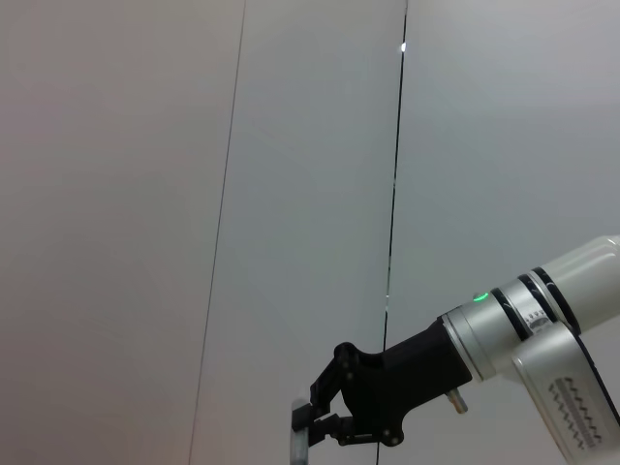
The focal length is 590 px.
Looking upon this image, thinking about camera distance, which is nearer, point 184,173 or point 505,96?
point 184,173

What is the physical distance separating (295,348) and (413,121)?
47.6 cm

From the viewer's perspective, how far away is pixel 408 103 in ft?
3.39

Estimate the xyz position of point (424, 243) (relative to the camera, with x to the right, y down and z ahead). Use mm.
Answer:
(197, 14, 958)

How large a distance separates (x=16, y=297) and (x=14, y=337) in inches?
1.19

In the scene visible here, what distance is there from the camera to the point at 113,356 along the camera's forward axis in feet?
1.73

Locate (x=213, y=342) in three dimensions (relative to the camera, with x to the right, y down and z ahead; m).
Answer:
(-0.096, 0.115, 0.632)

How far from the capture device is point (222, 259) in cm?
64.8

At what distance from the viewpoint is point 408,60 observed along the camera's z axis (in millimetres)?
1053

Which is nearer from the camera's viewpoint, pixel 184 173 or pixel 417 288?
pixel 184 173

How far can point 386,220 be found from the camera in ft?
3.22

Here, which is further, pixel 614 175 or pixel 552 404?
pixel 614 175

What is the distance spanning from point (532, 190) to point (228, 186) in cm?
49.0

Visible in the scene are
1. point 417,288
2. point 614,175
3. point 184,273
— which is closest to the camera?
point 184,273

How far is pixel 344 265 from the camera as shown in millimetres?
863

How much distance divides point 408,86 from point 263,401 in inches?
24.34

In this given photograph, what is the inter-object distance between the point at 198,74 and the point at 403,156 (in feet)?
1.58

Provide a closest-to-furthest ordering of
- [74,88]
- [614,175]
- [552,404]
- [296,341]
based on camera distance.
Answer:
[552,404] < [74,88] < [296,341] < [614,175]

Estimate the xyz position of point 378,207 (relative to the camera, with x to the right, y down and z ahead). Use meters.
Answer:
(0.122, -0.045, 0.960)

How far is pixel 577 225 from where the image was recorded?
853 mm

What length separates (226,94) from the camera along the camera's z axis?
2.180 ft

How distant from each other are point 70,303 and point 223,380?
0.21 meters

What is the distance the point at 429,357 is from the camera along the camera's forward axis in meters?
0.48
